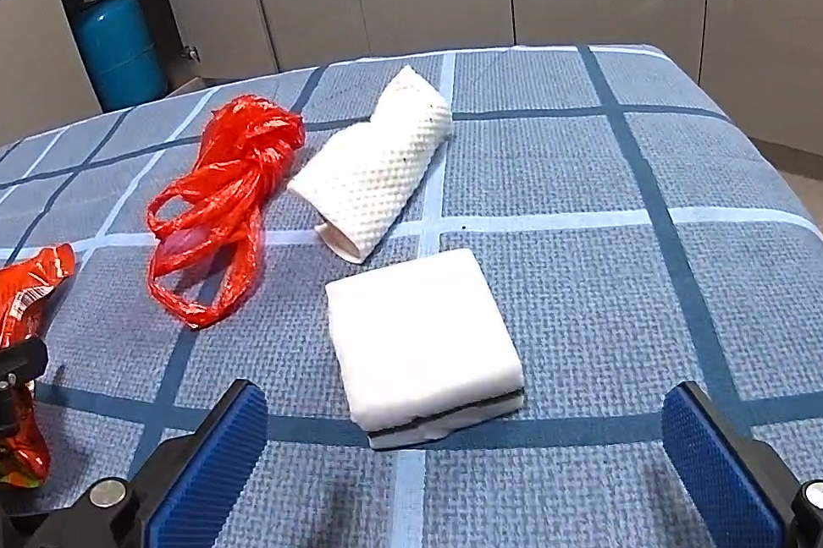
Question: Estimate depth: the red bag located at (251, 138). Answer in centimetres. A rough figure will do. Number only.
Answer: 26

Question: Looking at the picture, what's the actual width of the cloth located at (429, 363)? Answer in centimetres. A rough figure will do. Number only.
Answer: 5

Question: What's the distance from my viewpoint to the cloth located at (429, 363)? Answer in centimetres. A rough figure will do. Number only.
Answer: 15

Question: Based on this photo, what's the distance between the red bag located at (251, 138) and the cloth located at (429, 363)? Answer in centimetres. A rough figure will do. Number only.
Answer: 17

